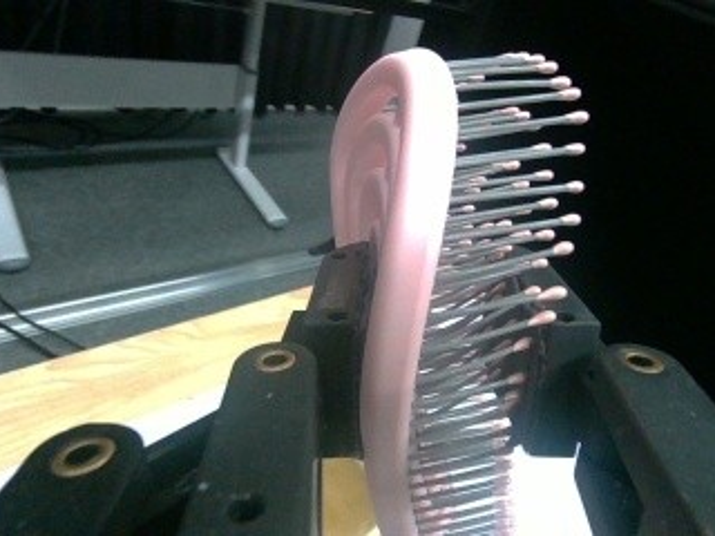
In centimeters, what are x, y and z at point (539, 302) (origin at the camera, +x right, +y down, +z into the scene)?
(3.2, 0.6, 8.3)

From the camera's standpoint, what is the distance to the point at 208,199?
1.682m

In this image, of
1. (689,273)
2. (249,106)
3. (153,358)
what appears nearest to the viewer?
(153,358)

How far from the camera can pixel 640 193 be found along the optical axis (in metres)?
1.102

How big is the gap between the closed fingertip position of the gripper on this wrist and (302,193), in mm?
1793

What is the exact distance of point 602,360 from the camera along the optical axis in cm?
7.0

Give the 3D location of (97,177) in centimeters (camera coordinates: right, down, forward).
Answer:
(-84.4, -29.5, 162.1)

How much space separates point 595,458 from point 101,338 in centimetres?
126.9

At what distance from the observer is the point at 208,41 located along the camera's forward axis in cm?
166.8

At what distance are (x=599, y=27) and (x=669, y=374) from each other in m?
1.304

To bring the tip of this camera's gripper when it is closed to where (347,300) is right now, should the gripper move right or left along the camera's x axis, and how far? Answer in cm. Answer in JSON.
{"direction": "left", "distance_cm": 1.8}

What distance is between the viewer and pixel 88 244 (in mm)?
1386

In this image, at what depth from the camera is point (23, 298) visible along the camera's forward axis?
119.8 centimetres

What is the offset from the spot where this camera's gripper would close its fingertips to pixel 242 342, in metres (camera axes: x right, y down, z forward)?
(-0.126, 0.065, 0.363)

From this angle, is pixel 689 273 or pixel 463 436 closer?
pixel 463 436

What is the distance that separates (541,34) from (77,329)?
1.355 metres

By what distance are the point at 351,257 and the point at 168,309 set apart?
50.07 inches

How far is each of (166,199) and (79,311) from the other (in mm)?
534

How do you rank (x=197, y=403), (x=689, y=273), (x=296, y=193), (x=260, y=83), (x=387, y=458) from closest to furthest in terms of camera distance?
(x=387, y=458) → (x=197, y=403) → (x=689, y=273) → (x=296, y=193) → (x=260, y=83)

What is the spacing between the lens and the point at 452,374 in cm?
8.5

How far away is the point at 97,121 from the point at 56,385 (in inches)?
69.04

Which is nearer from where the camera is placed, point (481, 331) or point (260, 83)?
point (481, 331)

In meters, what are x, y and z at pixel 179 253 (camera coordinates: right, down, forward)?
(-0.515, -0.043, 1.446)

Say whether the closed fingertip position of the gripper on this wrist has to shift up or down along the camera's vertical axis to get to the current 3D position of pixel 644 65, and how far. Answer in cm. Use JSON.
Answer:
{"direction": "up", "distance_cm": 46.3}

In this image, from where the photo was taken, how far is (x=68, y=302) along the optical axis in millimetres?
1217

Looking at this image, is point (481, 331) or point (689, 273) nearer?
point (481, 331)

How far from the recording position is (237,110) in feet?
5.542
